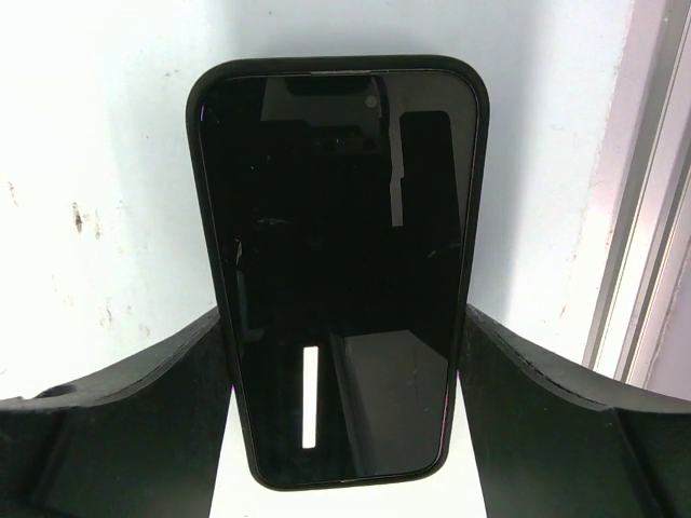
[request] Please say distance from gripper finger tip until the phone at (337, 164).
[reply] 5.8 centimeters
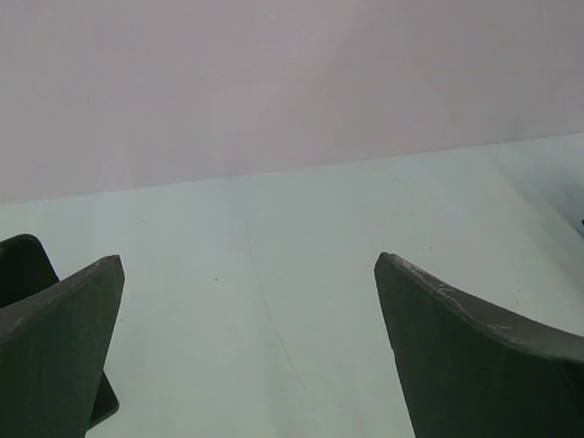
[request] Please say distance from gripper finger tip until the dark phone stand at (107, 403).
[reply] 37.8 centimeters
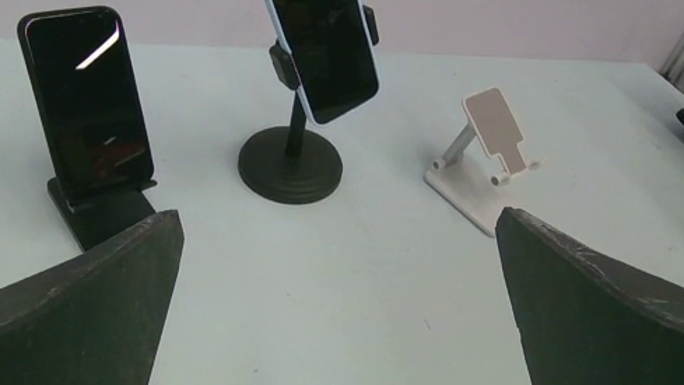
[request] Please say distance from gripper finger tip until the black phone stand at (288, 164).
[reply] 43.2 centimeters
